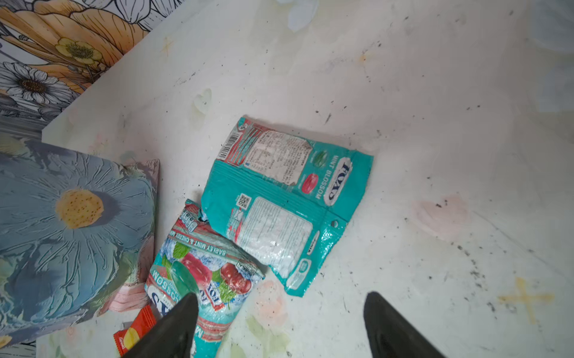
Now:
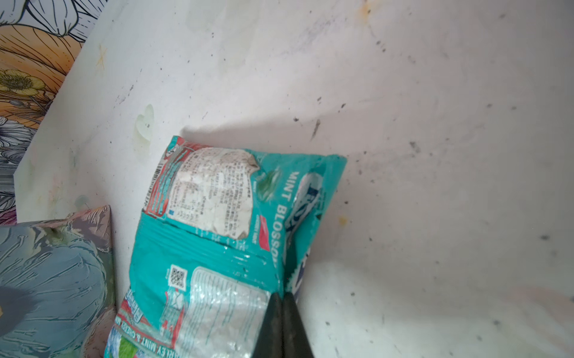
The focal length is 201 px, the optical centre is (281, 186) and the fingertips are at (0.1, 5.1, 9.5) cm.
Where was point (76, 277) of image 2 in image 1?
[140, 202]
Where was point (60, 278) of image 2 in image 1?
[133, 199]
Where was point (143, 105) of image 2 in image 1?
[202, 88]
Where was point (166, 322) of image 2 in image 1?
[231, 227]
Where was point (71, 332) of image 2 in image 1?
[134, 239]
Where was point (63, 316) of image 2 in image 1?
[131, 225]
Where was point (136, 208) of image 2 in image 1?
[186, 162]
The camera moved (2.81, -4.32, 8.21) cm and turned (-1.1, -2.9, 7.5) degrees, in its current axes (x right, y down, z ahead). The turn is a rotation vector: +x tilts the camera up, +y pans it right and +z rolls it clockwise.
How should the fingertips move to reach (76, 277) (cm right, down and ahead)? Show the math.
Match in image 1: (140, 202)
Lens distortion: small
Corrected for the turn = (140, 202) rotated by (1.1, 2.9, -7.5) degrees = (158, 215)
Shift in x = 158 - 76 = 82 px
Pixels from centre = 158 - 281 = -123 px
Depth = (focal length * move right - pixels from centre * move ahead) / shift = (201 * 2.81 - (-123) * 8.21) / 82 = (564.81 - (-1009.83)) / 82 = 1574.64 / 82 = 19.2 cm
Right of the camera ≈ -19.7 cm
Down from the camera ≈ 8.1 cm
From the fingertips = (right, down, depth) - fingertips = (-19.7, 8.1, 19.2) - (0.1, 5.1, 9.5) = (-19.8, 3.0, 9.7) cm
Would closing now pinch that exact spot? no
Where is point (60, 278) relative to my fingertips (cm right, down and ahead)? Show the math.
Match in image 1: (133, 199)
Lens distortion: small
Corrected for the turn = (133, 199) rotated by (1.1, 2.9, -7.5) degrees = (151, 213)
Shift in x = 151 - 60 = 91 px
Pixels from centre = 151 - 281 = -130 px
Depth = (focal length * move right - pixels from centre * move ahead) / shift = (201 * 2.81 - (-130) * 8.21) / 91 = (564.81 - (-1067.3)) / 91 = 1632.11 / 91 = 17.9 cm
Right of the camera ≈ -19.8 cm
Down from the camera ≈ 7.6 cm
From the fingertips = (right, down, depth) - fingertips = (-19.8, 7.6, 17.9) - (0.1, 5.1, 9.5) = (-19.9, 2.5, 8.4) cm
Would closing now pinch that exact spot? no
